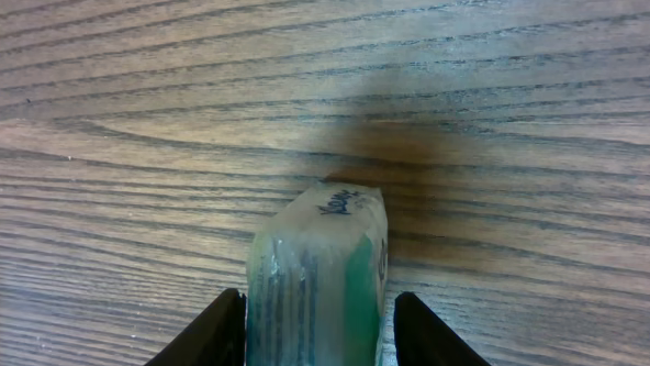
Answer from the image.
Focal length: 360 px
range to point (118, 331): 14.7 centimetres
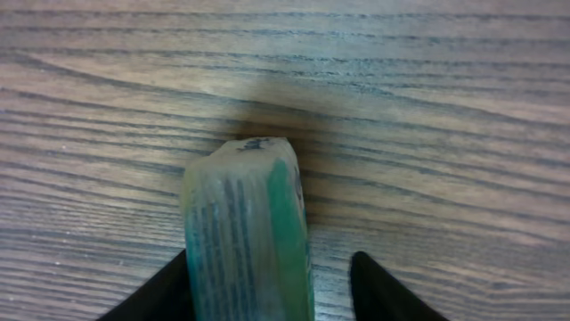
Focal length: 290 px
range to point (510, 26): 10.5 centimetres
